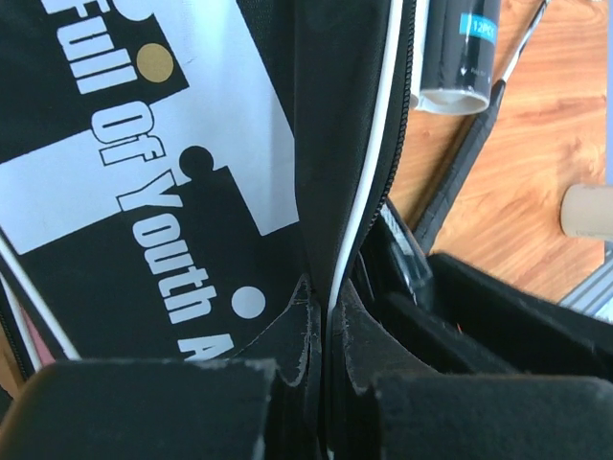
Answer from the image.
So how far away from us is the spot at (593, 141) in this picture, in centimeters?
55.8cm
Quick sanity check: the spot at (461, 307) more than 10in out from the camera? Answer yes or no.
no
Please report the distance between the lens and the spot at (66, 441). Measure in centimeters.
3.1cm
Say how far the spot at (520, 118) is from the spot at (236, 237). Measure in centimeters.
39.9cm
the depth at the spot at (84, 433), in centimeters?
3.1cm
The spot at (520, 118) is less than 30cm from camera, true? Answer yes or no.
no
